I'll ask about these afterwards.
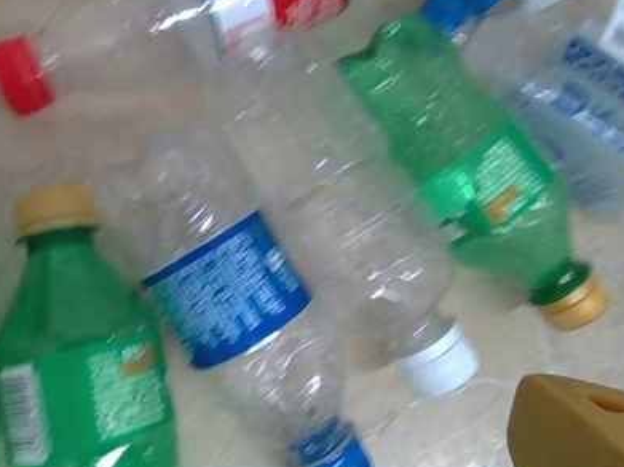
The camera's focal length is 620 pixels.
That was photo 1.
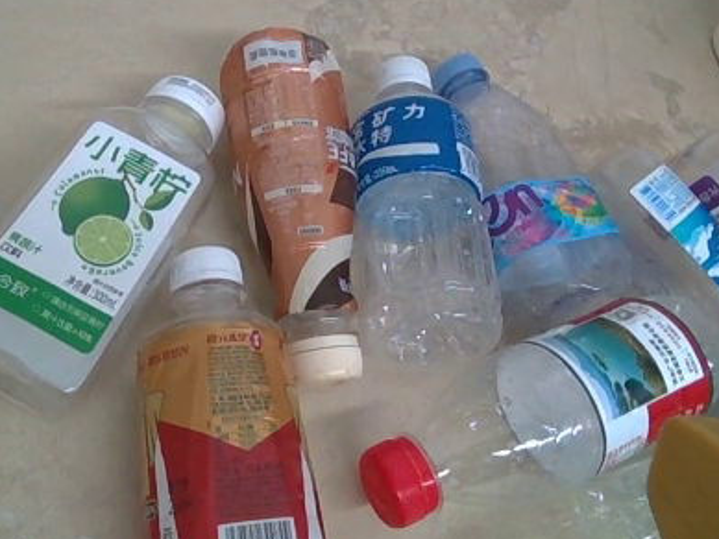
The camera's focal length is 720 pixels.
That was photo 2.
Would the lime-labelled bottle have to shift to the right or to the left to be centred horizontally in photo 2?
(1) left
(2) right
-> (2) right
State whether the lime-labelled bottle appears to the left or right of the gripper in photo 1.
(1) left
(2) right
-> (2) right
